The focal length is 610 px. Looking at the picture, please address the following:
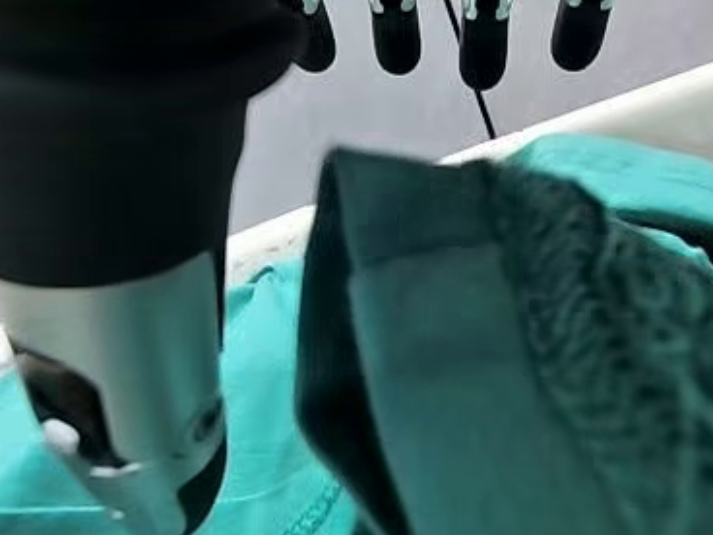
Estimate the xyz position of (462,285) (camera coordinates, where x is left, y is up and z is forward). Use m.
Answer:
(-0.016, -0.003, 0.088)

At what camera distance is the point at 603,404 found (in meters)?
0.081

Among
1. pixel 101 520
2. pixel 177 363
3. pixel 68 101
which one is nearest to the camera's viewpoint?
pixel 68 101

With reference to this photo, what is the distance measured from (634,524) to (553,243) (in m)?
0.041

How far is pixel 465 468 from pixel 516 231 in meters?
0.036

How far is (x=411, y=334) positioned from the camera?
0.281 feet

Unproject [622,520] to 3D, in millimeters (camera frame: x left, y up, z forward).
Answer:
(-32, -30, 71)

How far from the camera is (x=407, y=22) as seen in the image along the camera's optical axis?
7.57 inches

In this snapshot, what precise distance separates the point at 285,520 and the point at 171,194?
3.26 inches

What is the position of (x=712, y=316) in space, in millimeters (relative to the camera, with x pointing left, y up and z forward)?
(-56, -8, 91)

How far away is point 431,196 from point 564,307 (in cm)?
2.6

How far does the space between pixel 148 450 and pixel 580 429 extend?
0.054 meters

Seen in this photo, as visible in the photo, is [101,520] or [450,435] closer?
[450,435]

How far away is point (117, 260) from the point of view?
0.072 m

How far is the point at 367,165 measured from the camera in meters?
0.090

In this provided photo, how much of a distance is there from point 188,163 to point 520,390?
5.1cm

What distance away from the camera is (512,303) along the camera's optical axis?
0.089 metres

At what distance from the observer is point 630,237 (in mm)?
97

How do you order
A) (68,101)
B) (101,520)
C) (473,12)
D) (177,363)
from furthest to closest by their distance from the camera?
(473,12) > (101,520) > (177,363) > (68,101)

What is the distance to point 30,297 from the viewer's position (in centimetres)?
7.4

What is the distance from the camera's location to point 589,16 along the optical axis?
15.9 centimetres

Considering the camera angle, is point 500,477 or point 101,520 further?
point 101,520

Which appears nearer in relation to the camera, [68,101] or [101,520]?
[68,101]
